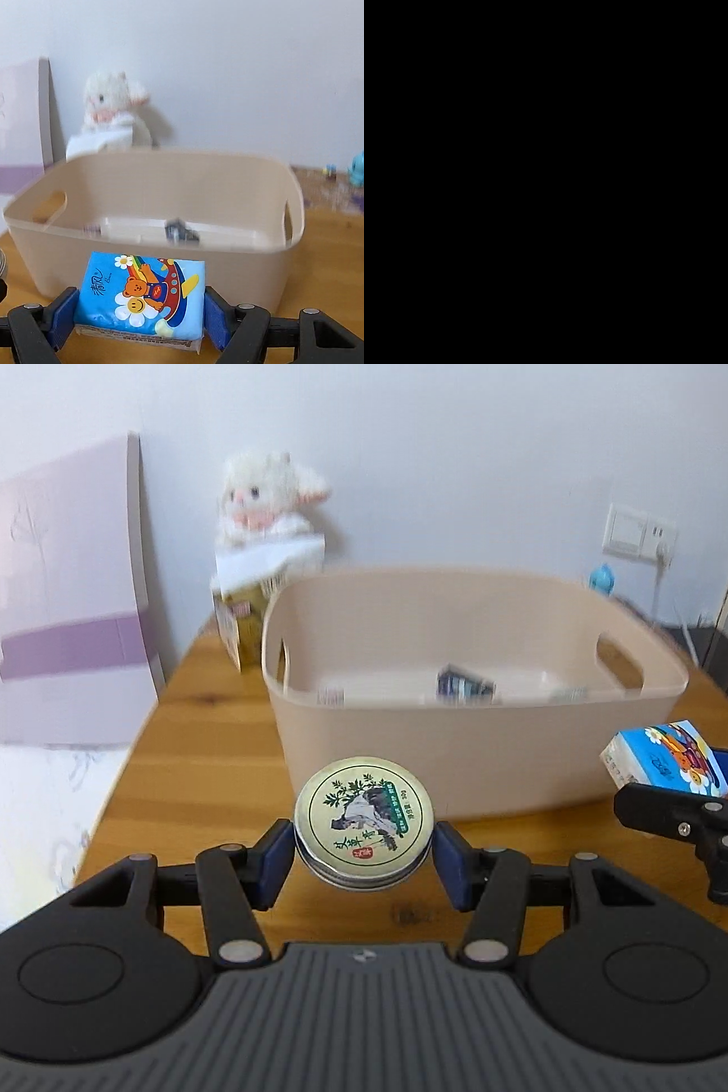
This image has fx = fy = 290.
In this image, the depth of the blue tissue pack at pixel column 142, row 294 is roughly 124 mm.
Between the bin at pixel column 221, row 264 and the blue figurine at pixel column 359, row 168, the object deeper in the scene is the blue figurine.
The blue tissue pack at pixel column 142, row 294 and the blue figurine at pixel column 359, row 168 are 586 mm apart.
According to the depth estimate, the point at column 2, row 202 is 810 mm from the camera.
